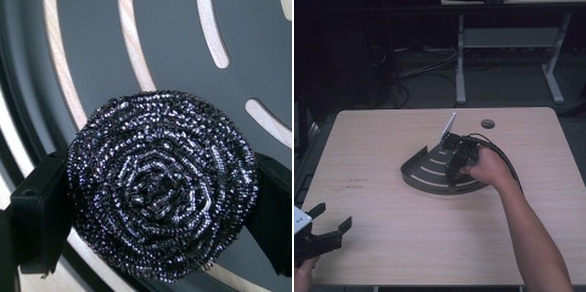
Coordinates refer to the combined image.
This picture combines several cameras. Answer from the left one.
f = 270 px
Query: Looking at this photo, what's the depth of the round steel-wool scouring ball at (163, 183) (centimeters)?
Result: 7.3 centimeters
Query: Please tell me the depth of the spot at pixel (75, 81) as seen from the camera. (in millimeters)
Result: 141 millimeters
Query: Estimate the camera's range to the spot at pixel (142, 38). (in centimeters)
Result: 13.9 centimeters
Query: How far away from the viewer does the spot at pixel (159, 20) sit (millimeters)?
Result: 138 millimeters
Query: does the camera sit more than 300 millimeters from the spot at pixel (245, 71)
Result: No
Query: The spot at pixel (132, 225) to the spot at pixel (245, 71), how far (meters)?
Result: 0.105 meters
